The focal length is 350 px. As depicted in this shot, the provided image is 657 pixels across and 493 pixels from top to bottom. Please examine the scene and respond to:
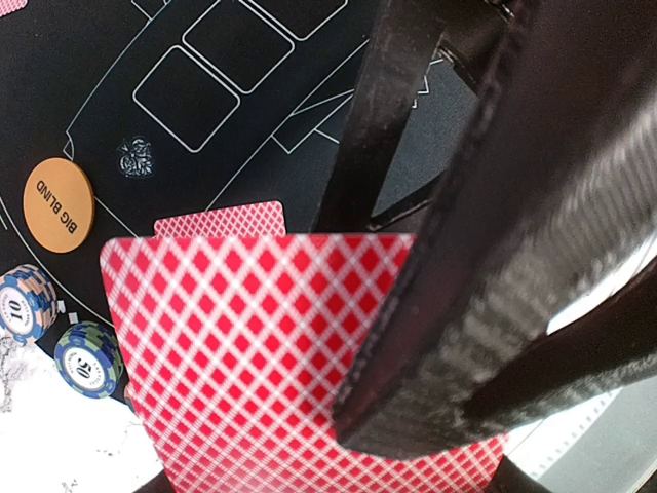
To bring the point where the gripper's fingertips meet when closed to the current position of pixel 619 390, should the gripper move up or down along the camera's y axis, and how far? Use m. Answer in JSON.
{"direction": "down", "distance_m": 0.084}

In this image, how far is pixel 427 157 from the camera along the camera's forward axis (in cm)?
16.0

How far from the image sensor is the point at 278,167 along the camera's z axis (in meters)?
0.152

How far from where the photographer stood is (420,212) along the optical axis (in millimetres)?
82

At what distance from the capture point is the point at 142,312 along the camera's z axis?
0.135 feet

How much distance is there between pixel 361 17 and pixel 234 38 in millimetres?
60

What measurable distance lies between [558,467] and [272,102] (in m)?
0.410

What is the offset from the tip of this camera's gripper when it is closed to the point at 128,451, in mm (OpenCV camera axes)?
(-146, 87, 94)

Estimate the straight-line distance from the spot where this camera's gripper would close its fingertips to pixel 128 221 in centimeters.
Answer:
13.4

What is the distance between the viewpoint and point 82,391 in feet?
0.479

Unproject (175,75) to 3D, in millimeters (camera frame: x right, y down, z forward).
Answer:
(-74, -82, 134)

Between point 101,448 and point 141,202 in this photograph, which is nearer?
point 141,202

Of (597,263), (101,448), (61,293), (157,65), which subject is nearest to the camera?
(597,263)

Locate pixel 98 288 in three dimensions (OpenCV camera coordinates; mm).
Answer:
(-126, 18, 154)

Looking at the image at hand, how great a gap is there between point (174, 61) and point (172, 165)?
5.0 cm

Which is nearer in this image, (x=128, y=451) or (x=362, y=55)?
(x=362, y=55)

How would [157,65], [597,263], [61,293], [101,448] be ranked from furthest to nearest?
[101,448]
[61,293]
[157,65]
[597,263]

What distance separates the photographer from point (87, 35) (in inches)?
4.70

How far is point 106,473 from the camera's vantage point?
19.1cm

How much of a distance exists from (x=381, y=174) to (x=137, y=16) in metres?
0.151

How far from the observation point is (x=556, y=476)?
0.877 feet

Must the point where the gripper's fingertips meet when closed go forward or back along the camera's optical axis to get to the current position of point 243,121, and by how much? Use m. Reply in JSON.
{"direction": "forward", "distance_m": 0.052}

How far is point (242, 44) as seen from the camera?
0.135 metres

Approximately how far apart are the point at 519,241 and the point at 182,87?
16.0cm

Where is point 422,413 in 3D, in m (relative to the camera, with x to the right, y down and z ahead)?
(0.010, 0.018, 0.035)

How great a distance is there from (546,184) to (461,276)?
1.0 cm

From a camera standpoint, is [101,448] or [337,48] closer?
[337,48]
